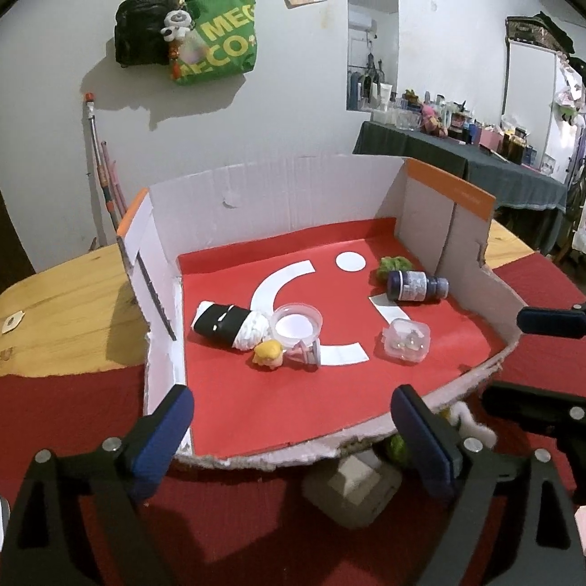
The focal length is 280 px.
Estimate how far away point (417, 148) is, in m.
0.82
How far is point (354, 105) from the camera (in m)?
1.00
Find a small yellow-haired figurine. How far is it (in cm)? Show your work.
Position in the image: (267, 354)
Opposite edges: (253, 351), (283, 356)
Size in the image = sqrt((283 - 253)^2 + (356 - 351)^2) = 30 px
Real size ≈ 2.2 cm
Depth = focal length * real size / size in the image = 280 * 2.2 / 30 = 20.5 cm
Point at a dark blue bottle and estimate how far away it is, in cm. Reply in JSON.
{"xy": [415, 286], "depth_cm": 23.5}
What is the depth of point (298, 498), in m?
0.14
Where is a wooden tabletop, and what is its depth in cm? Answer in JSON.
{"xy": [65, 307], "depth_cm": 26.6}
